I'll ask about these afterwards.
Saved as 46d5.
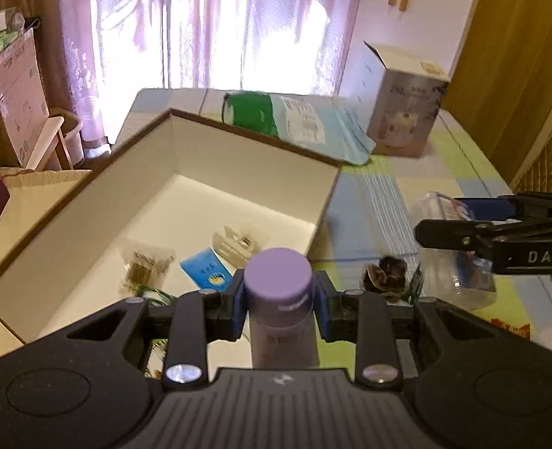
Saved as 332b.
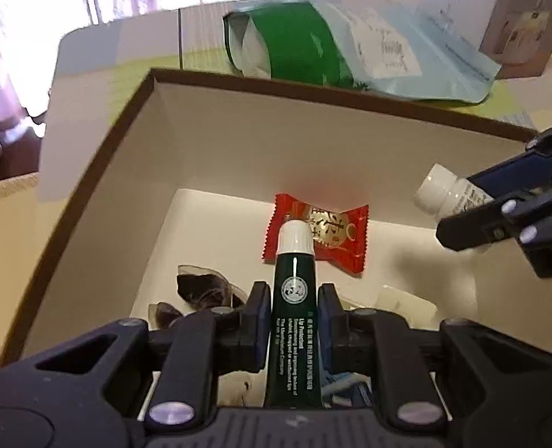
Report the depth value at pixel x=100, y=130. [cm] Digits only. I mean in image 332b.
36.8
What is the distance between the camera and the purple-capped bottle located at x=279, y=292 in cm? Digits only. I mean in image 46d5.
12.0
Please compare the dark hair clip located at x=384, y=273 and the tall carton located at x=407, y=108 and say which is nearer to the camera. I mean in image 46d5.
dark hair clip
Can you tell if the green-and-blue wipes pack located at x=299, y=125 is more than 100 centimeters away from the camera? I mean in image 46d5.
Nope
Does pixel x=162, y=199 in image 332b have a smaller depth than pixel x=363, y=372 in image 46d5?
Nope
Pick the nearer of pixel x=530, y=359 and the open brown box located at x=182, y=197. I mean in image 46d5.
pixel x=530, y=359
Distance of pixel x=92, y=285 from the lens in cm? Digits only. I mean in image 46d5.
36.0
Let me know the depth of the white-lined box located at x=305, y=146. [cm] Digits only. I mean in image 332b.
27.2
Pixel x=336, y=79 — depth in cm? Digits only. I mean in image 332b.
34.6
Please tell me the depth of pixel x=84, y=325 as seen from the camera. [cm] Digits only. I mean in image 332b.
20.7
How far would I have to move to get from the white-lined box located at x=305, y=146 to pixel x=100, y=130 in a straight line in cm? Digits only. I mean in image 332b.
21.2
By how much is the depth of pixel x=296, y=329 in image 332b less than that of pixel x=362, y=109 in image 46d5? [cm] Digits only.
44.9
